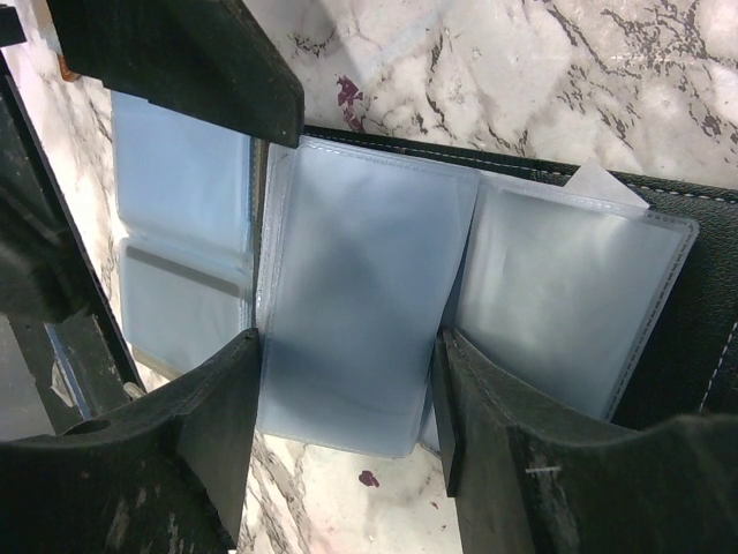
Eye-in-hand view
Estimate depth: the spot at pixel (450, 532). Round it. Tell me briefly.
The camera sees the spot at pixel (450, 532) at a depth of 7 inches.
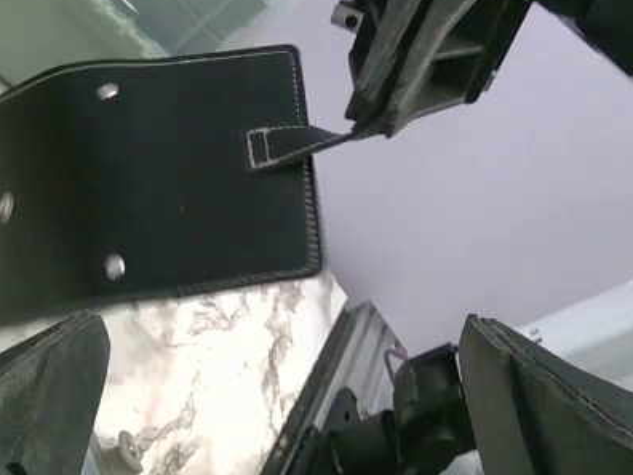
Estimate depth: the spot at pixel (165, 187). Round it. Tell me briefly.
The camera sees the spot at pixel (165, 187) at a depth of 9 inches.
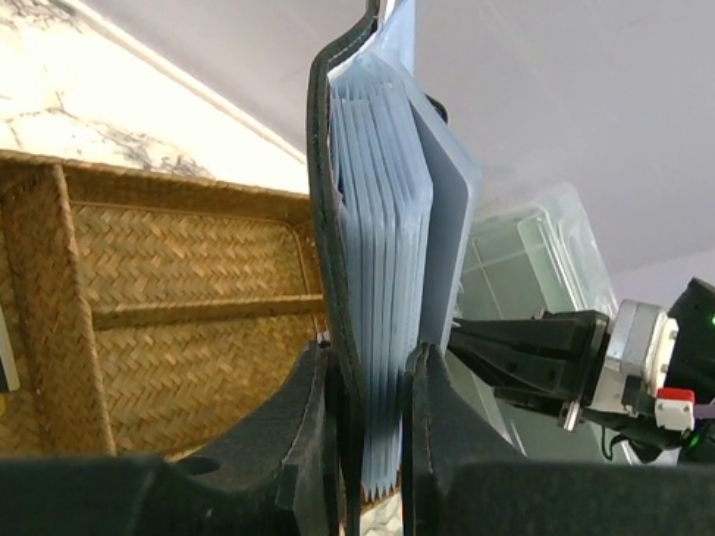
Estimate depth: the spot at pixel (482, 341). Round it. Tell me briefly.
The camera sees the spot at pixel (482, 341) at a depth of 16 inches.
